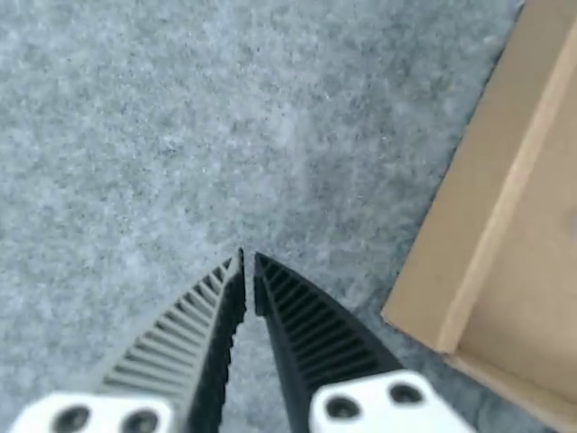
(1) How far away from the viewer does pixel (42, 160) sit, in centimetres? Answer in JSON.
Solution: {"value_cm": 14.2}
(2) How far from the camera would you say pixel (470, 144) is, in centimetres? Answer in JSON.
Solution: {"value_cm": 15.4}
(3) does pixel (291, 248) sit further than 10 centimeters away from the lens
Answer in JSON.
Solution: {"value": true}
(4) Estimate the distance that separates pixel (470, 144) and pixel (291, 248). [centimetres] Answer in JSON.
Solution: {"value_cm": 7.8}
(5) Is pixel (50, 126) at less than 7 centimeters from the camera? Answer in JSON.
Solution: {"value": false}
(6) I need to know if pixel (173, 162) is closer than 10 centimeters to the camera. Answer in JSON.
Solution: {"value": false}
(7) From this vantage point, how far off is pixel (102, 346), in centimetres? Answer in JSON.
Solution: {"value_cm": 15.1}
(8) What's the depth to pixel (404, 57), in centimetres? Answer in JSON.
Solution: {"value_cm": 15.3}
